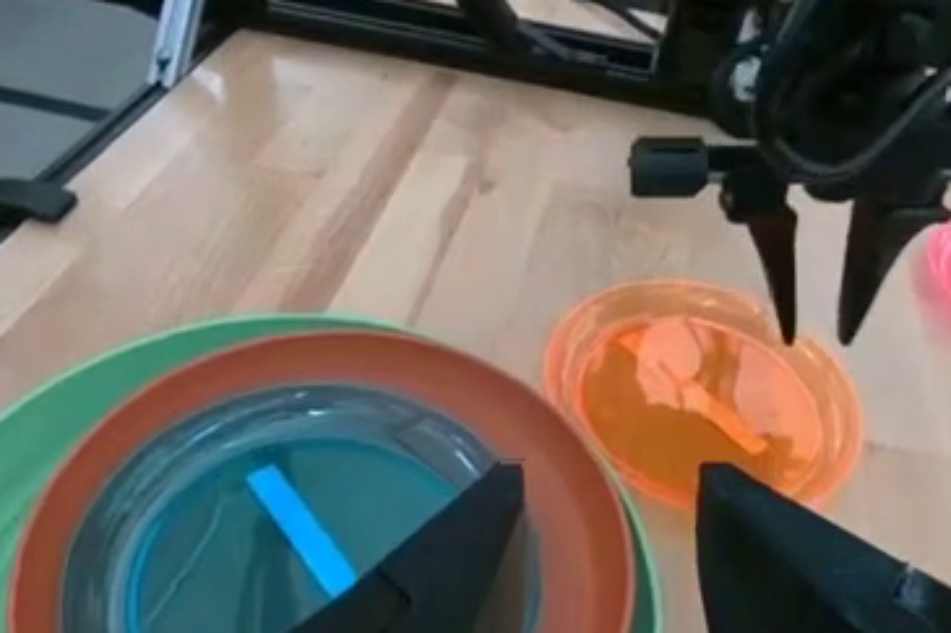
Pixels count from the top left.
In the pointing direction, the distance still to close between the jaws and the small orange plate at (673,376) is 30.6 centimetres.
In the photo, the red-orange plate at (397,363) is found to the left of the gripper.
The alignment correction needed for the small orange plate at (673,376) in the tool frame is 6.5 centimetres right and 10.9 centimetres down.
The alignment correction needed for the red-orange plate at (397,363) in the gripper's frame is 6.3 centimetres left and 7.0 centimetres down.
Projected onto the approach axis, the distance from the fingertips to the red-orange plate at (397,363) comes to 22.5 centimetres.
